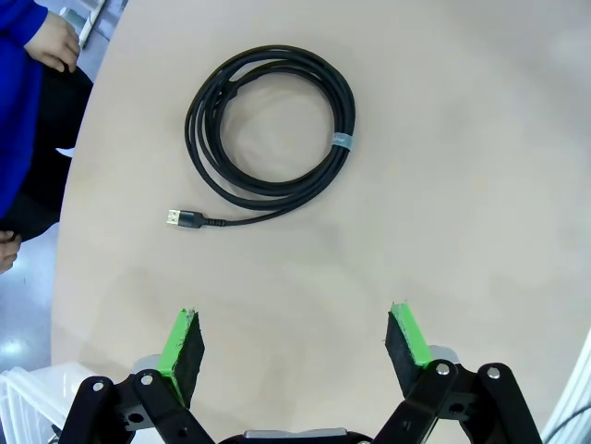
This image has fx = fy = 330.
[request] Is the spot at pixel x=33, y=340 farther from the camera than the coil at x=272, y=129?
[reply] Yep
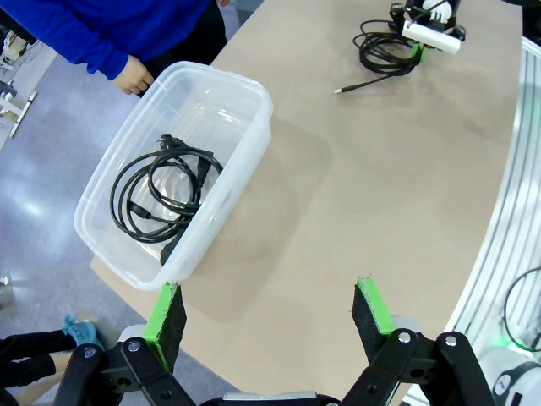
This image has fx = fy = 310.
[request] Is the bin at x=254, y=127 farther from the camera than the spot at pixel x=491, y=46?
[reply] Nope
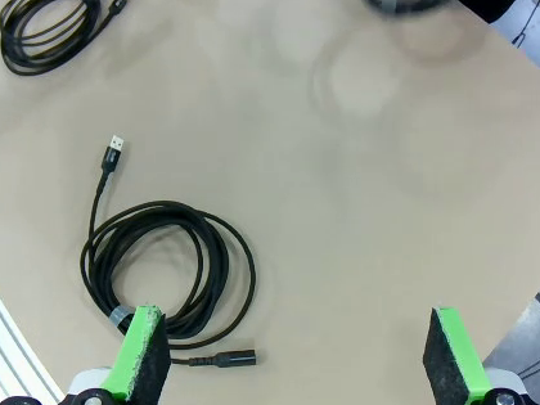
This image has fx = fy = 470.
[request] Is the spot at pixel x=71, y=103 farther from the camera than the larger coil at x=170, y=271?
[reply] Yep
